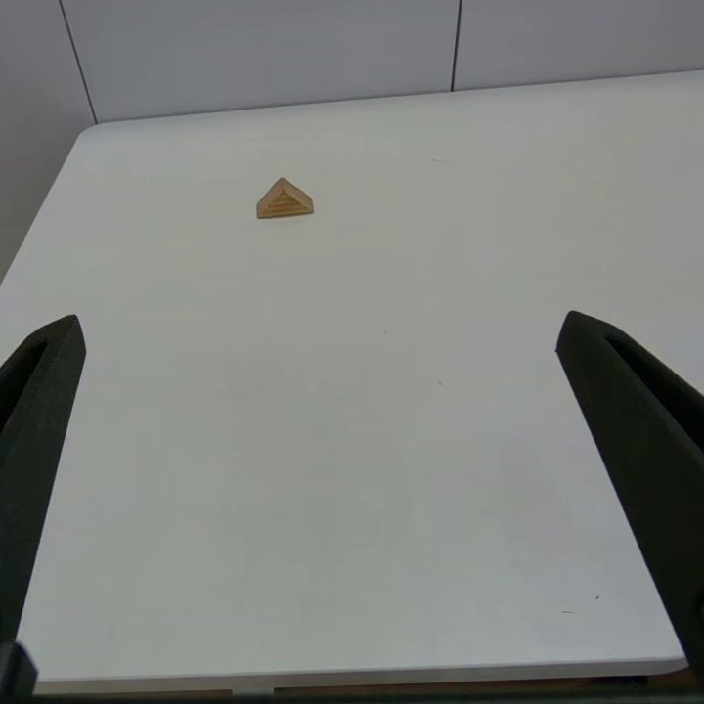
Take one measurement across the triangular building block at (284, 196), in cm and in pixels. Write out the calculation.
Physical size: about 4.0 cm
Edges: (260, 199), (308, 194)
Size in the image = sqrt((308 - 260)^2 + (199 - 194)^2) = 48 px
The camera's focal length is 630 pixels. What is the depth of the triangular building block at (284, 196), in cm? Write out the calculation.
Distance from the camera = focal length * physical size / size in the image = 630 * 4.0 / 48 = 52.5 cm
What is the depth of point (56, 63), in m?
0.666
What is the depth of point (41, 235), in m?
0.547
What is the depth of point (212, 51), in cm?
66.0
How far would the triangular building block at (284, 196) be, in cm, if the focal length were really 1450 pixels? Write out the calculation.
Distance from the camera = focal length * physical size / size in the image = 1450 * 4.0 / 48 = 120.8 cm
